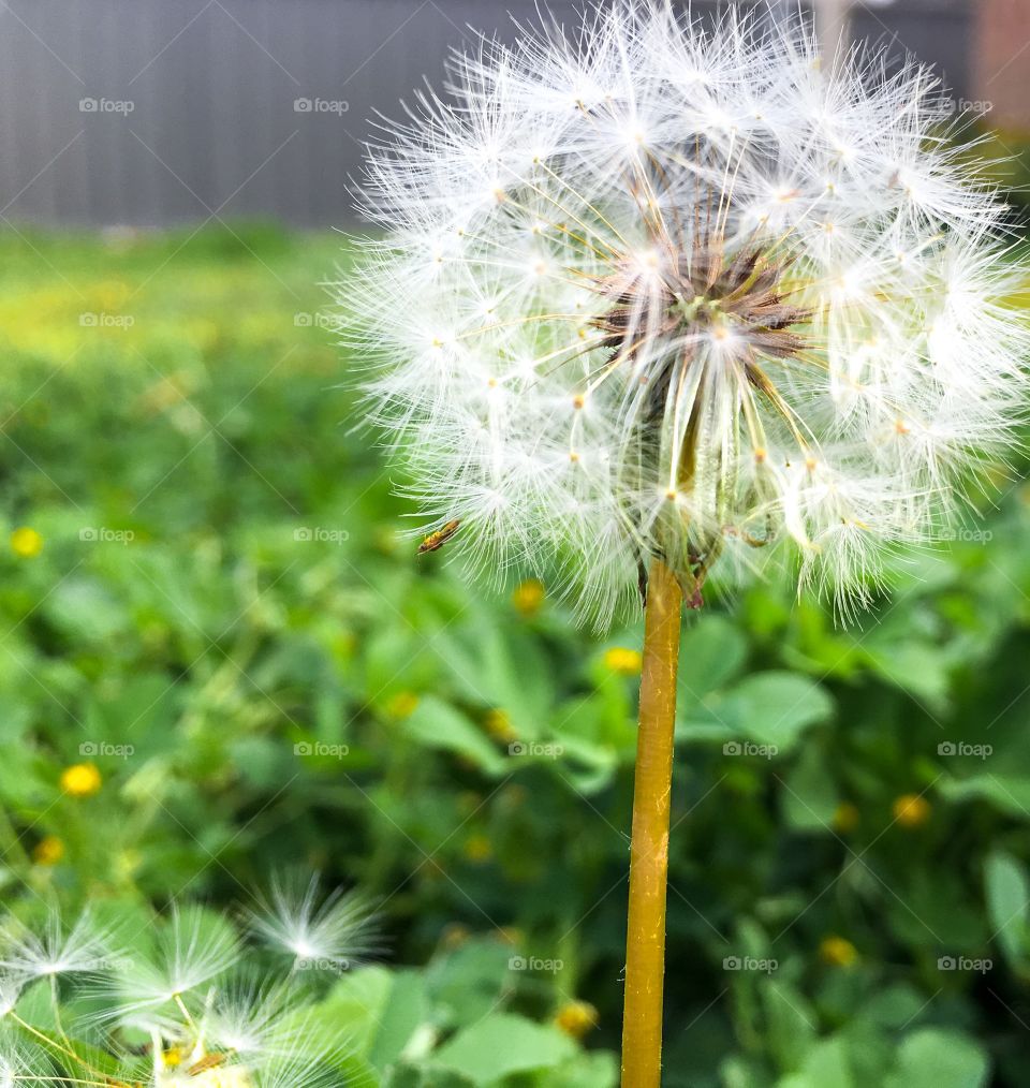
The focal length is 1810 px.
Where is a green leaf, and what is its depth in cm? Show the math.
Location: (776, 708)
Opposite edges: (718, 712), (833, 704)
Apparent size = √((833 - 718)² + (712 - 704)²) = 115 px
Real size ≈ 1.7 cm
Distance from the camera = focal length · real size / apparent size = 1810 · 1.7 / 115 = 26.8 cm
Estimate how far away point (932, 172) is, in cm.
21.0
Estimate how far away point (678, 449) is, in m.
0.188
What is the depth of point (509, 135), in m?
0.209
